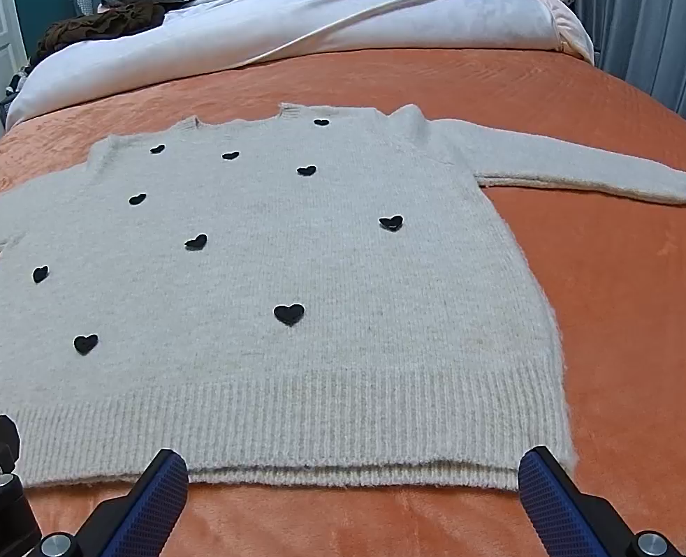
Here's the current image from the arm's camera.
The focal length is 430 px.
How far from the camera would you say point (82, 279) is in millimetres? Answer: 325 millimetres
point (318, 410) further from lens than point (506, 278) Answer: No
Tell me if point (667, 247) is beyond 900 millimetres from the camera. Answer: No
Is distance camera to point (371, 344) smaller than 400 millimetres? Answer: Yes
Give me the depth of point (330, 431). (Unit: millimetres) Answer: 216 millimetres
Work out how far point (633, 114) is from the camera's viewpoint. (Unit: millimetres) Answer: 733 millimetres
